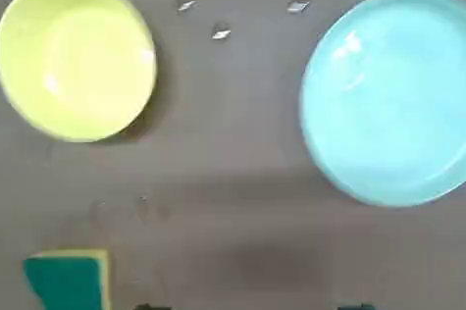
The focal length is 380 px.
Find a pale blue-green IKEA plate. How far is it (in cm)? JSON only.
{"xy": [407, 85], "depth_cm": 34.3}
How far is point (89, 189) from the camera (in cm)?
35.5
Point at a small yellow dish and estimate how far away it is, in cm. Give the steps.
Pixel: (76, 51)
Opposite edges: (20, 113), (130, 3)
Apparent span = sqrt((130 - 20)^2 + (113 - 3)^2) = 156 px
True span: about 12.1 cm
Distance = focal length * true span / apparent span = 380 * 12.1 / 156 = 29.5 cm
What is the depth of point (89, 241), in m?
0.365
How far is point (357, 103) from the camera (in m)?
0.345
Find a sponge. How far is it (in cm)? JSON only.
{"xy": [69, 280], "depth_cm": 34.7}
